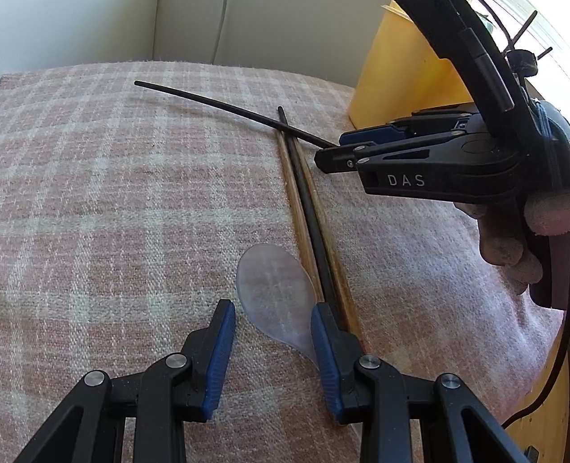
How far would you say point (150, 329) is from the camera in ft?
0.343

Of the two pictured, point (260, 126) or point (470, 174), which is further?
point (260, 126)

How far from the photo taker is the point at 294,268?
0.146 metres

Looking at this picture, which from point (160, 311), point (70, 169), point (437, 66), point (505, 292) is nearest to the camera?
point (160, 311)

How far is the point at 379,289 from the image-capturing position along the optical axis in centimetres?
15.6

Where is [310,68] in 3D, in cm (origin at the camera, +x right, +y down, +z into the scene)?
(4.5, -27.3, 40.6)

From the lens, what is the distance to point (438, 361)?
0.448ft

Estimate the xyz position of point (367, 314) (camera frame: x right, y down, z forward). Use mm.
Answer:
(45, 45, 143)

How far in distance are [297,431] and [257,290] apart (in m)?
0.070

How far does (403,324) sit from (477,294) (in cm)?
9.4

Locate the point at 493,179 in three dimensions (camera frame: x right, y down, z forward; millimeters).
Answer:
(80, -20, 83)

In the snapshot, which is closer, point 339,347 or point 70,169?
point 339,347

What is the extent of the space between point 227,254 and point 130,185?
2.90 inches

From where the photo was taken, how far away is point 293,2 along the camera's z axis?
32.4 centimetres

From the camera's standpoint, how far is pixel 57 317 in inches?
3.50

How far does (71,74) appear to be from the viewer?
192 mm

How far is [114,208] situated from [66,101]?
0.500 feet

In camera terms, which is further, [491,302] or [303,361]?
[491,302]

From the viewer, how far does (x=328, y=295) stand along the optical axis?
0.452 ft

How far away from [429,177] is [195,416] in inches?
4.80

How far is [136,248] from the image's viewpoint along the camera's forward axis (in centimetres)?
12.4

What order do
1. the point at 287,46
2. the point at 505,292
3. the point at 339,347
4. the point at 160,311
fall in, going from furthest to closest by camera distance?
the point at 287,46
the point at 505,292
the point at 160,311
the point at 339,347

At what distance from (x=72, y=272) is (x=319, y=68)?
446 mm
